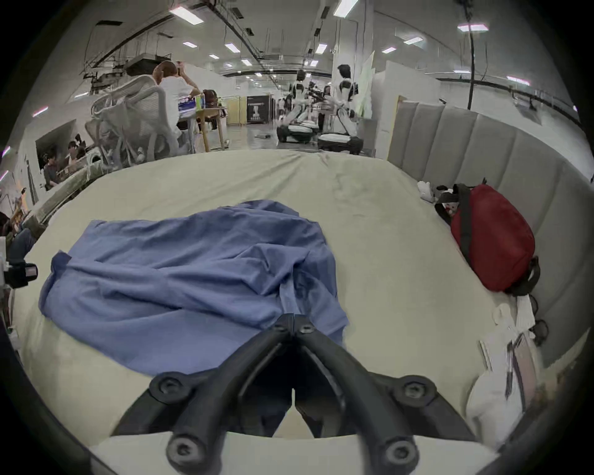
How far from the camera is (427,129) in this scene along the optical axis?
476 millimetres

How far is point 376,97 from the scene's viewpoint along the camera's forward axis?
2.187m

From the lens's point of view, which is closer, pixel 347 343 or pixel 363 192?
pixel 347 343

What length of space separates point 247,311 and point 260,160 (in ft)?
1.991

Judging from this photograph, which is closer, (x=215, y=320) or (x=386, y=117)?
(x=215, y=320)

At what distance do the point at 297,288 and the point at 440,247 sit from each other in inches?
12.74

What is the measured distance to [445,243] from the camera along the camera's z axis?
0.307 meters

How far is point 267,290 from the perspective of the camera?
0.184m

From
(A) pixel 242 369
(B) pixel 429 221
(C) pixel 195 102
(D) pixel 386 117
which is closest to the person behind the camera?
(A) pixel 242 369

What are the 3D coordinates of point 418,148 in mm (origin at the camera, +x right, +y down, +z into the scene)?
(500, -369, 552)

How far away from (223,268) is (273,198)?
9.66 inches

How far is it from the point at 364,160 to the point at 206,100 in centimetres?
177.3

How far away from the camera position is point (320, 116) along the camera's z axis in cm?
296.7

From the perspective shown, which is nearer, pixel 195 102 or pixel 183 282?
pixel 183 282

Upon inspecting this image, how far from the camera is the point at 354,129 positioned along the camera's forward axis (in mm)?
2334

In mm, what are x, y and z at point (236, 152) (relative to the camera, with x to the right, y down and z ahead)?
(-283, -397, 732)

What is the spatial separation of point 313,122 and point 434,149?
334.0cm

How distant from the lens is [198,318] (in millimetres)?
156

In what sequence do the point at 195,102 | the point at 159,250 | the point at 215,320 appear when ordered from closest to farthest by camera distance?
the point at 215,320, the point at 159,250, the point at 195,102

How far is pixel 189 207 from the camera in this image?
352 mm

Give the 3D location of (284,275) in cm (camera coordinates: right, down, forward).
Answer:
(-1.5, 4.4, 20.1)

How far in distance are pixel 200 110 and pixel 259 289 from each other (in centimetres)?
196.5

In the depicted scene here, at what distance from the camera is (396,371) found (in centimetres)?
13.6
